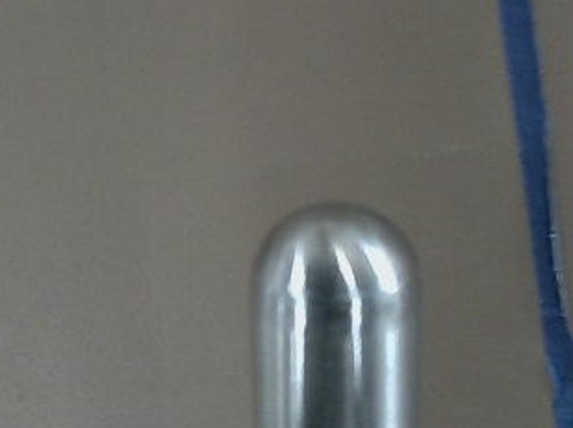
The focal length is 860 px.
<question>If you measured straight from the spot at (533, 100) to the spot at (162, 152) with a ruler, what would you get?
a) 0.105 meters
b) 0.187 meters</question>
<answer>a)</answer>
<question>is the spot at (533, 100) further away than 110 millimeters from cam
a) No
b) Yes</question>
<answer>b)</answer>
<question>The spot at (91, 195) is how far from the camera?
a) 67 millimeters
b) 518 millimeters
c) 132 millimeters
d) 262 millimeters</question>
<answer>d)</answer>
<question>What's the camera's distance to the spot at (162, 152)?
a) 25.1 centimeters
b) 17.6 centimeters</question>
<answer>a)</answer>
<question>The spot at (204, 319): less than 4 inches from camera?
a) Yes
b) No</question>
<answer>b)</answer>
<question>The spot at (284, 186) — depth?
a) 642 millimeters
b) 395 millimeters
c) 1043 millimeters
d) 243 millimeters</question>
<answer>d)</answer>
